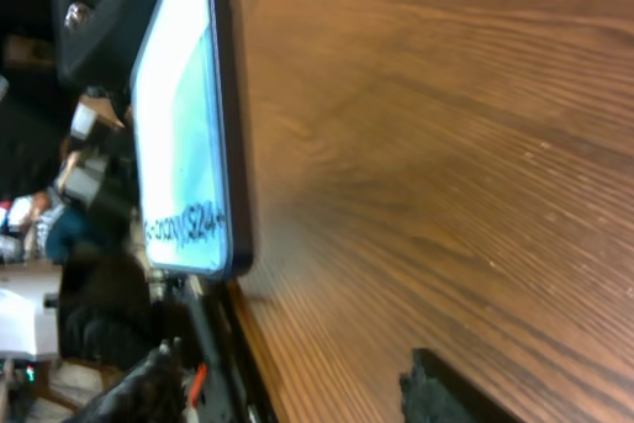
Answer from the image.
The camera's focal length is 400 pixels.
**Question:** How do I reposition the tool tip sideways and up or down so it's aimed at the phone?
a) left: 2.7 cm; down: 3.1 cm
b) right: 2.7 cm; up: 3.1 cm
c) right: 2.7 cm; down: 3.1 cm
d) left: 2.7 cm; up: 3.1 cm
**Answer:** d

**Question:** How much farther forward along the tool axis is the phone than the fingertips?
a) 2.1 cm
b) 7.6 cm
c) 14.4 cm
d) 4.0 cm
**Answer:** a

